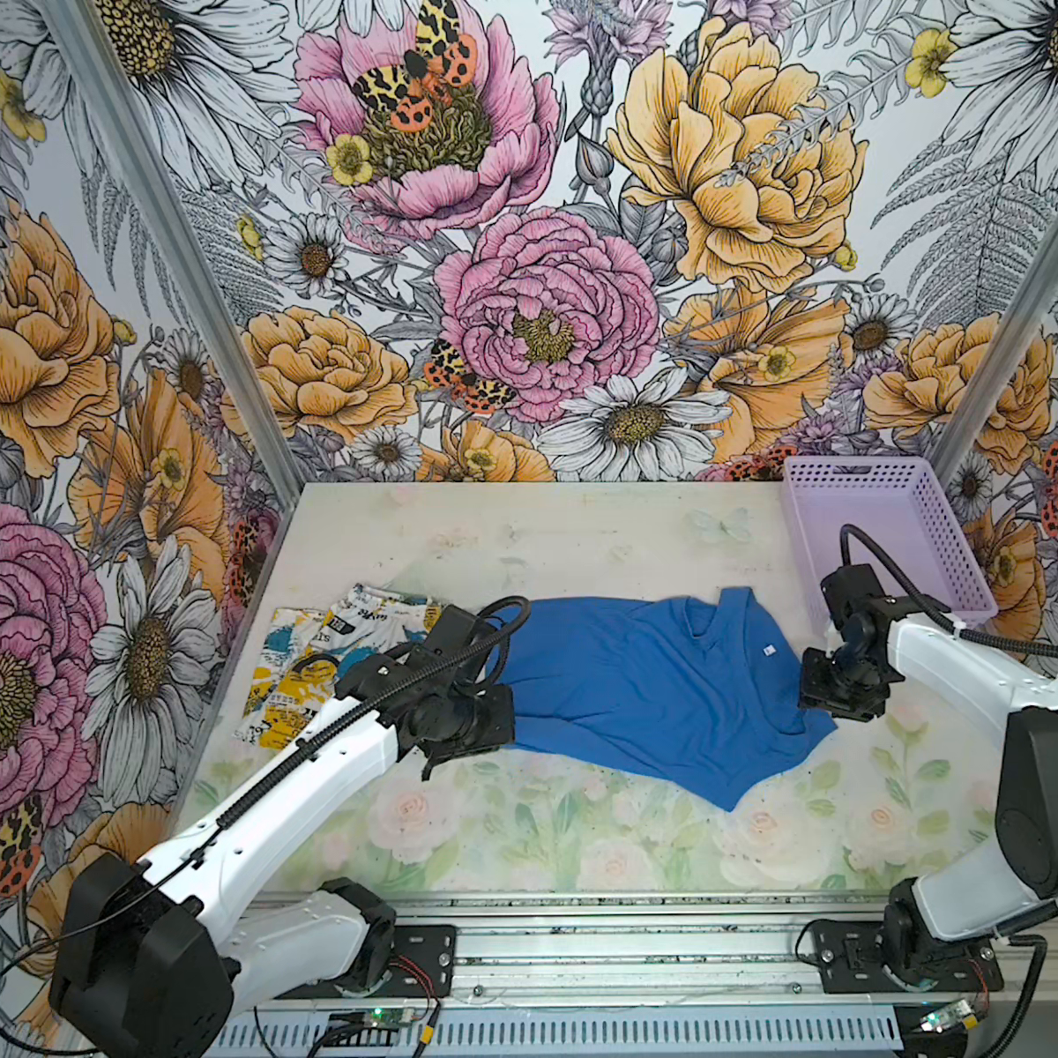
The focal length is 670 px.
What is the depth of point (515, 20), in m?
0.751
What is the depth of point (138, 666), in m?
0.851
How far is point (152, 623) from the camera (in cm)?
87.7
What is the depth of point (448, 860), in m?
0.827
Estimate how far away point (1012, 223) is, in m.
0.911
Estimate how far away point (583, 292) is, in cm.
98.8
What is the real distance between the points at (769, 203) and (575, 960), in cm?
97.8
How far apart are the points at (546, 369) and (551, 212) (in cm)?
24.5
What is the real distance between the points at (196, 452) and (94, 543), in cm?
24.9
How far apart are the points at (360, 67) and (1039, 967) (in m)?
1.233
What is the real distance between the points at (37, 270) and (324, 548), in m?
0.558
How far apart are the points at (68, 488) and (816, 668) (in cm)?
88.8
